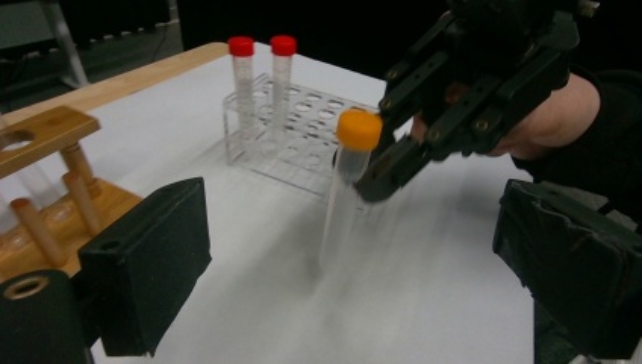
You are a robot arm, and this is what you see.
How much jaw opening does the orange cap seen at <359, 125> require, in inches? Maybe 0.8in.
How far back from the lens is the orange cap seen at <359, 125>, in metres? Estimated at 0.148m.
